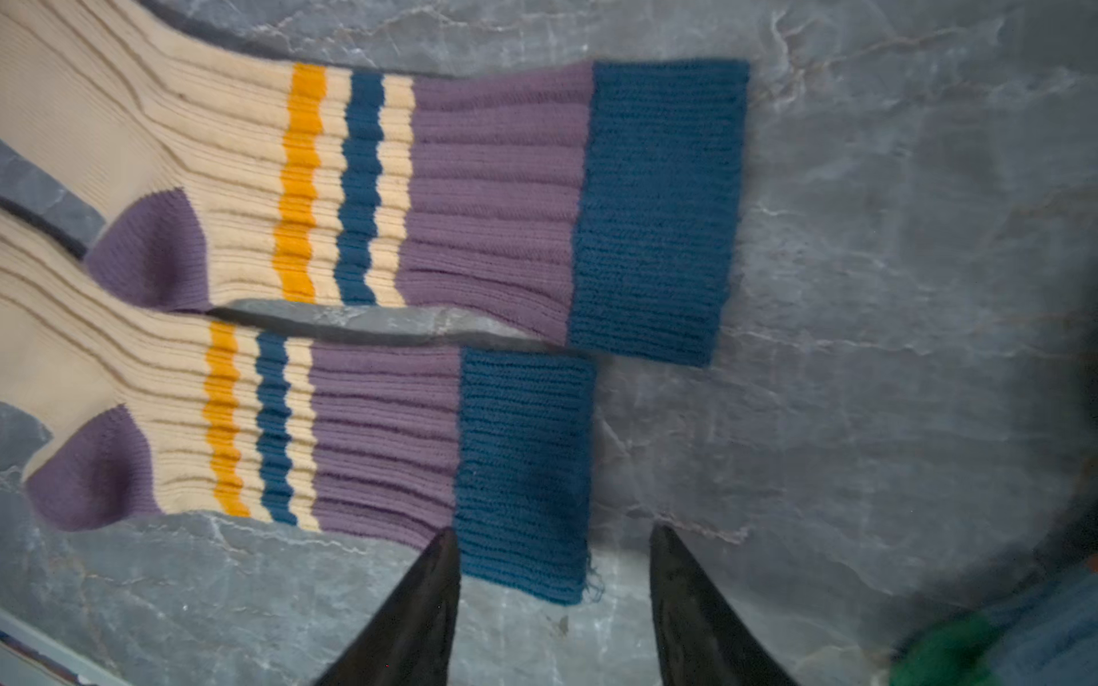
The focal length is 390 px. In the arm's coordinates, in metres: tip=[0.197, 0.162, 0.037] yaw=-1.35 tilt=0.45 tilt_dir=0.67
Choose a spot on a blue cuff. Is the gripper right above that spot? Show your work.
Blue cuff: pixel (522, 475)
Spot straight below the gripper: (569, 505)
Gap right in the image ≈ -0.015 m
Gap up in the image ≈ 0.007 m
Image right, in the arm's axes = (cos(yaw), sin(yaw)) = (cos(-1.35), sin(-1.35)) = (0.219, -0.976)
Image up, in the arm's axes = (-sin(yaw), cos(yaw)) = (0.976, 0.219)
Move = gap right × image right + gap up × image up = -0.015 × (0.219, -0.976) + 0.007 × (0.976, 0.219) = (0.004, 0.016) m
Goal = tip + move = (0.197, 0.162) + (0.004, 0.016) = (0.201, 0.178) m
Length of the move = √(0.004² + 0.016²) = 0.016 m
Lined up (within 0.02 m)? 0.016 < 0.02, so yes
